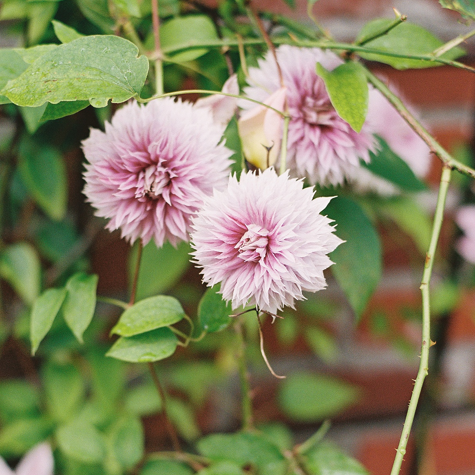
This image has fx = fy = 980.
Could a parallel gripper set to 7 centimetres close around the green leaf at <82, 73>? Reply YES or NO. YES
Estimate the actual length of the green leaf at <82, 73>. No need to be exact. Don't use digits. Seven centimetres
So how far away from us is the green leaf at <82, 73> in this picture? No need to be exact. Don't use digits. Forty-five centimetres
